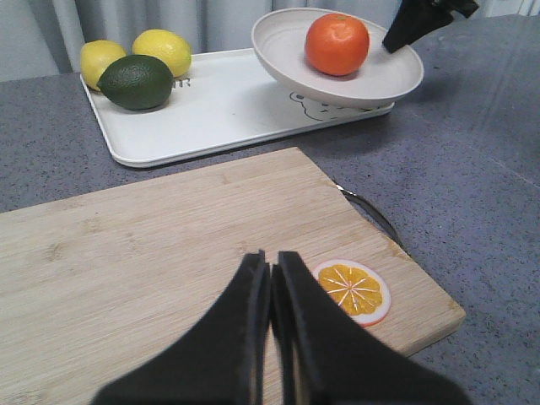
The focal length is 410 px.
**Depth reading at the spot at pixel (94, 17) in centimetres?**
61.7 cm

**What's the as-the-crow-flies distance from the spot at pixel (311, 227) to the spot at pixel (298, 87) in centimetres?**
15.3 cm

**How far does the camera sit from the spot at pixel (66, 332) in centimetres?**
26.3 cm

